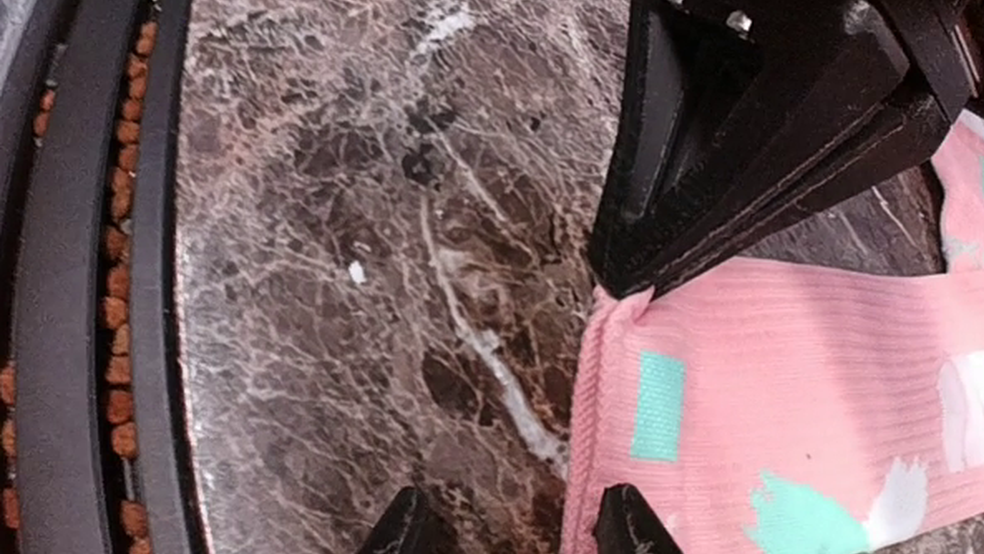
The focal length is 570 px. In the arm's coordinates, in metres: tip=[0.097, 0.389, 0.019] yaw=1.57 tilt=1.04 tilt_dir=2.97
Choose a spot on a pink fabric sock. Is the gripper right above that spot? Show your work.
Pink fabric sock: at (805, 417)
Where the gripper would land: (500, 516)
Gap right in the picture ≈ 0.079 m
Gap up in the picture ≈ 0.020 m
Picture right, in the arm's axes = (cos(yaw), sin(yaw)) = (cos(1.57), sin(1.57)) = (0.001, 1.000)
Picture up, in the arm's axes = (-sin(yaw), cos(yaw)) = (-1.000, 0.001)
Move = gap right × picture right + gap up × picture up = 0.079 × (0.001, 1.000) + 0.020 × (-1.000, 0.001) = (-0.020, 0.079) m
Target = tip + move = (0.097, 0.389) + (-0.020, 0.079) = (0.077, 0.468) m
Distance to move = √((-0.020)² + 0.079²) = 0.081 m
Lined up (within 0.02 m)? 0.081 ≥ 0.02, so no
